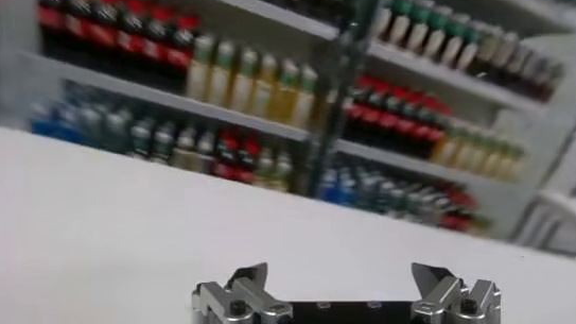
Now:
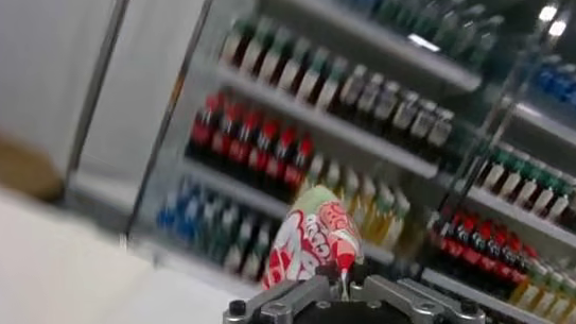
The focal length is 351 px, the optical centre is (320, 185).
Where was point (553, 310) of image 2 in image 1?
[470, 163]
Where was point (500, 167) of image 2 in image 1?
[404, 18]
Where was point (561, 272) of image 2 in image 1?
[475, 125]
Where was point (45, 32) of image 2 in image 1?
out of view
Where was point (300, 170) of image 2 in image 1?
[187, 51]
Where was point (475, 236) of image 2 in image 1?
[389, 100]
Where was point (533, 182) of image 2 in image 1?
[439, 31]
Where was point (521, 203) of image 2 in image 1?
[429, 56]
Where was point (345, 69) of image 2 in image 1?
out of view
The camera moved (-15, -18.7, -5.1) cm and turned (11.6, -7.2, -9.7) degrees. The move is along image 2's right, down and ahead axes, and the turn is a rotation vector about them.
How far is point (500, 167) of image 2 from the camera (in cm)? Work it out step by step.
Match in image 1: (404, 18)
Lens distortion: small
Corrected for the turn = (404, 18) rotated by (-11.6, 7.2, 9.7) degrees = (466, 113)
Shift in y = 113 - 167 = -54 px
Pixels from centre = 113 - 185 = -72 px
Depth = (focal length × move down - pixels from centre × move ahead) / shift = (351 × (-18.7) - (-72) × (-5.1)) / (-54) = (-6563.7 - 367.2) / (-54) = -6930.9 / (-54) = 128.3 cm
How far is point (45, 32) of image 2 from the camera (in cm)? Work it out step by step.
Match in image 1: out of view, so can't triangulate
Estimated depth ≈ 168.5 cm
